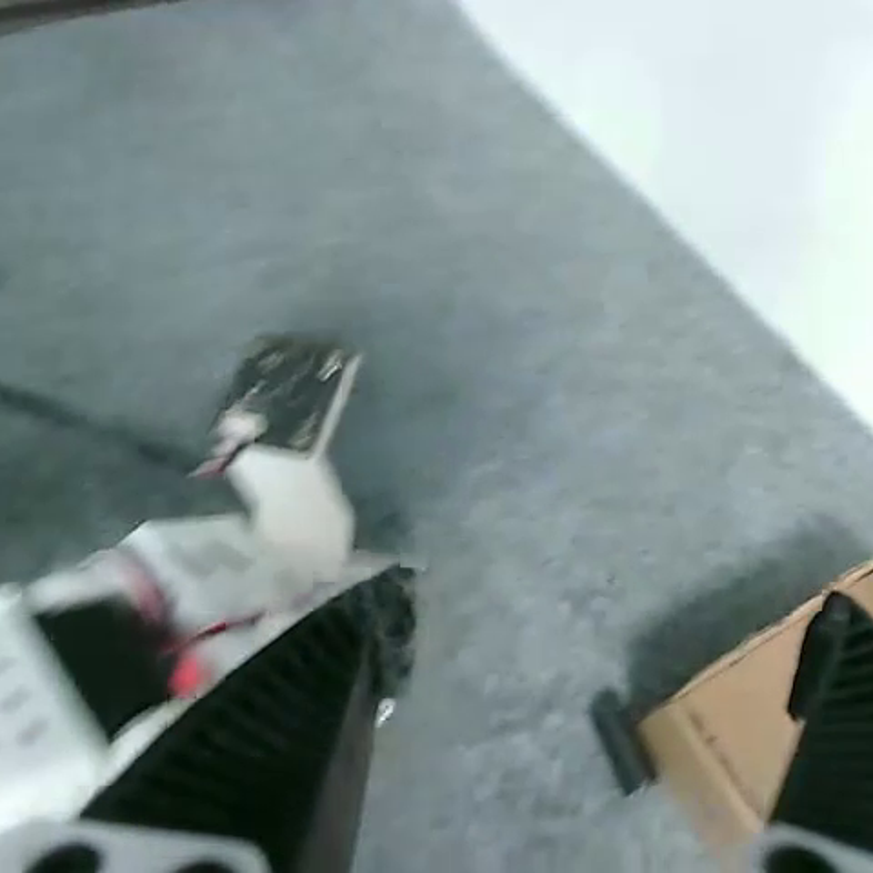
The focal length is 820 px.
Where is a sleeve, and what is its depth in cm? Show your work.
Location: (621, 735)
Edges: (599, 691), (640, 786)
Span in the image = sqrt((640 - 599)^2 + (786 - 691)^2) = 103 px
Real span: about 4.5 cm
Depth = focal length * real span / span in the image = 820 * 4.5 / 103 = 35.8 cm
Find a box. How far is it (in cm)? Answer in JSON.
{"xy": [752, 715], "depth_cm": 38.8}
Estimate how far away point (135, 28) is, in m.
0.572
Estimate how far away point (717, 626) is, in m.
0.411
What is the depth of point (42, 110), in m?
0.515
